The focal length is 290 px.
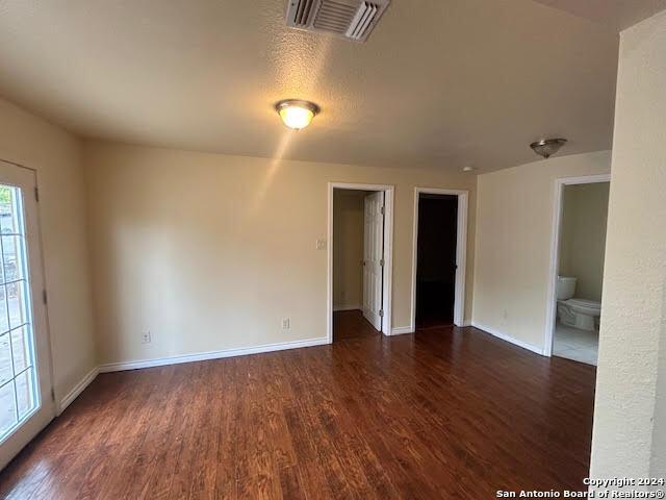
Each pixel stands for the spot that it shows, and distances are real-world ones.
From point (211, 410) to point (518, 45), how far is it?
309 cm

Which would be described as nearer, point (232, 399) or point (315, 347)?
point (232, 399)

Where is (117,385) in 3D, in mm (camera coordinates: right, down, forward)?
(-2055, 1292, 2746)

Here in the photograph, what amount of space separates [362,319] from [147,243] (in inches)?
129

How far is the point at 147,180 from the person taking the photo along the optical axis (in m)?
2.98

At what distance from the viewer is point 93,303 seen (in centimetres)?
288

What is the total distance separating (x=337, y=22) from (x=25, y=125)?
235cm

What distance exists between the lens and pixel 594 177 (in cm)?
298

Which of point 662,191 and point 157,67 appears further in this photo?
point 157,67

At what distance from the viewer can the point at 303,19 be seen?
3.59ft

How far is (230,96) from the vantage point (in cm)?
181

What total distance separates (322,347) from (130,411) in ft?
6.57

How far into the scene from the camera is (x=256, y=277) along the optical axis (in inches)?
135

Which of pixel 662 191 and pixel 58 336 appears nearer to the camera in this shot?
pixel 662 191

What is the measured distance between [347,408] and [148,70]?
268 centimetres

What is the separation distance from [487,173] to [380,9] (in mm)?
3752

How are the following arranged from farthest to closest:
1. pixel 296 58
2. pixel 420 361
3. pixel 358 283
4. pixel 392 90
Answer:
pixel 358 283 > pixel 420 361 > pixel 392 90 > pixel 296 58

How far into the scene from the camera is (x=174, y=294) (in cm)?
315

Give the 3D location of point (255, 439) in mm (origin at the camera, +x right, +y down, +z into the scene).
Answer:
(-555, 1352, 2066)

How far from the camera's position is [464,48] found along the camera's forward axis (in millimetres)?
1304

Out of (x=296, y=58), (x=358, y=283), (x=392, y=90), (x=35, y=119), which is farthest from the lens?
(x=358, y=283)

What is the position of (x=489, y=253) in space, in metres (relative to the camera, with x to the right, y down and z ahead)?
(2.27, 0.05, 4.18)

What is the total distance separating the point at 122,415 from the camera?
2.33 meters
